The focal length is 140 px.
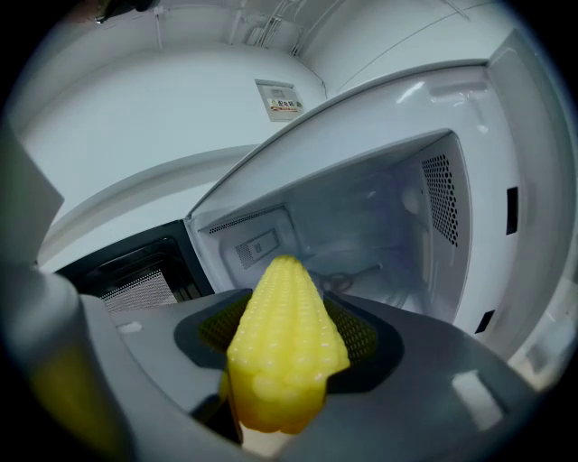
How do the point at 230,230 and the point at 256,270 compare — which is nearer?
the point at 230,230

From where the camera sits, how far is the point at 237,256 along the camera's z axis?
0.27m

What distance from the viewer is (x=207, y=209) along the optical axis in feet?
0.50

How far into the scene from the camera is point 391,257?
229 millimetres

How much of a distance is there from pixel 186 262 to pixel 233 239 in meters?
0.10

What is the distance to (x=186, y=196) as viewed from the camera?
80.0 centimetres

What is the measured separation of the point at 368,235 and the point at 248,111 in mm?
1196

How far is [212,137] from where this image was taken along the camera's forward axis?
746mm

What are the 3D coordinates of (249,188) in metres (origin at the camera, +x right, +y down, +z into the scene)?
(-0.031, -0.031, 0.103)

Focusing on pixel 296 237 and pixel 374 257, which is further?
pixel 296 237

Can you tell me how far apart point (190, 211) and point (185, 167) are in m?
0.92

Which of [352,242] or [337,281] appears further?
[352,242]

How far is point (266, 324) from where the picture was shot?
0.212 feet

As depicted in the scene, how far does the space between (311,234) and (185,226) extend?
317mm

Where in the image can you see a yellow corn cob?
[284, 343]

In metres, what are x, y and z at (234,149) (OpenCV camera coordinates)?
(-0.387, -0.551, 0.844)

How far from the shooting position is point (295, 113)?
42.54 inches

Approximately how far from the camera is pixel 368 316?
0.05m
